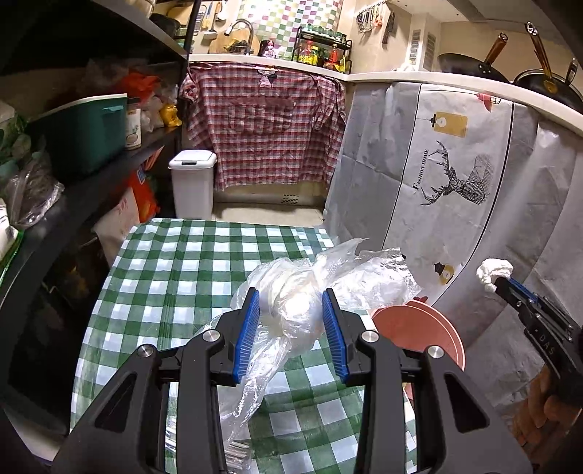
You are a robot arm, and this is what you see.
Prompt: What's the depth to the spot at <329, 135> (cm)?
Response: 108.3 cm.

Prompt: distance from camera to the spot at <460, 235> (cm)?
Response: 45.1 cm.

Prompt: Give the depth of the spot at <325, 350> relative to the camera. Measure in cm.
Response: 29.7 cm.

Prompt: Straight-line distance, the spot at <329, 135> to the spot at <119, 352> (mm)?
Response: 1196 mm.

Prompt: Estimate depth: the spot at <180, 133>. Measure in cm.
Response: 91.1 cm.

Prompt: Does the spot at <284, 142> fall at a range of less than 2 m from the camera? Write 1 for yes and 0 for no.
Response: 1

